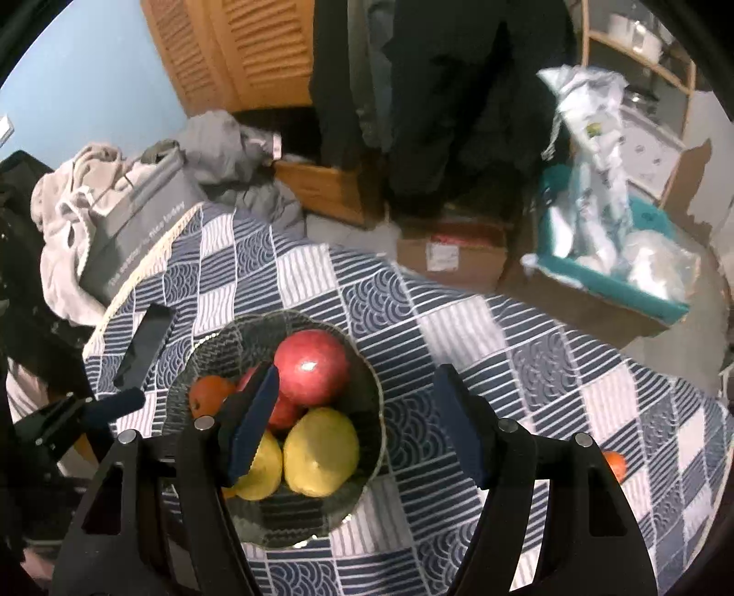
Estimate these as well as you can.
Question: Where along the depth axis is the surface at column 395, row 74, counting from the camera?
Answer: The z-distance from the camera to the surface at column 395, row 74 is 33.2 centimetres.

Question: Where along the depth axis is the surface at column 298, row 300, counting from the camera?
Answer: The z-distance from the camera to the surface at column 298, row 300 is 34.2 centimetres.

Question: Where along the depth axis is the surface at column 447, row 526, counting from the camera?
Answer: The z-distance from the camera to the surface at column 447, row 526 is 17.7 centimetres.

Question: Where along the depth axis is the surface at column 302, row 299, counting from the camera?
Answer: The z-distance from the camera to the surface at column 302, row 299 is 34.2 centimetres.

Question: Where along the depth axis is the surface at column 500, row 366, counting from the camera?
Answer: The z-distance from the camera to the surface at column 500, row 366 is 24.5 centimetres.

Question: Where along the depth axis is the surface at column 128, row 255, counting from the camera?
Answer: The z-distance from the camera to the surface at column 128, row 255 is 42.1 centimetres.

